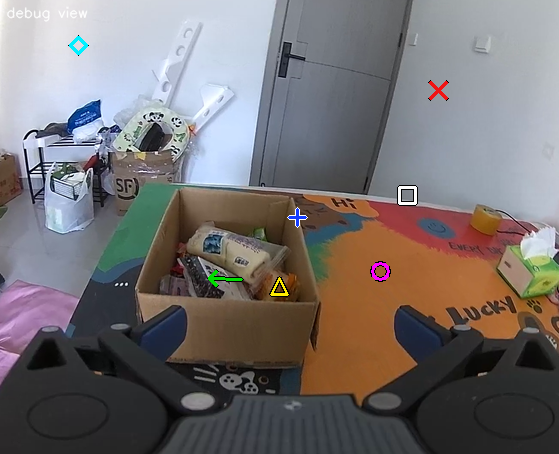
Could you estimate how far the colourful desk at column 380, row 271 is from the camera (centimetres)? 48.0
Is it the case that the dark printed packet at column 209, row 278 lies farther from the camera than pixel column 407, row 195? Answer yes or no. No.
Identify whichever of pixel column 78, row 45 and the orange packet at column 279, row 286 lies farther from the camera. pixel column 78, row 45
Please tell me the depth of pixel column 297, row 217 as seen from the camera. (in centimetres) 37.3
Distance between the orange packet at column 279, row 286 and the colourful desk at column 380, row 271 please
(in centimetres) 23.1
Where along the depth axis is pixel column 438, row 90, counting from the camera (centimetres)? 143.2
